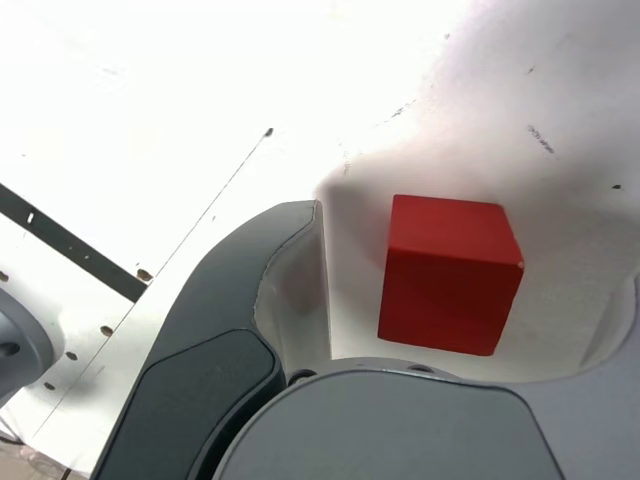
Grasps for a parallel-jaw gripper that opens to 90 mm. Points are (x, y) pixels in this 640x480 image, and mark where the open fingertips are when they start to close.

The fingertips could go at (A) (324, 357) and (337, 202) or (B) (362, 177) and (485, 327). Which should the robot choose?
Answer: B

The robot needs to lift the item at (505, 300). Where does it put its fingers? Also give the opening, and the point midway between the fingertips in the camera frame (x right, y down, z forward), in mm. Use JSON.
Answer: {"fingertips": [[373, 306], [518, 177]], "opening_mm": 78, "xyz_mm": [46, 4, 150]}

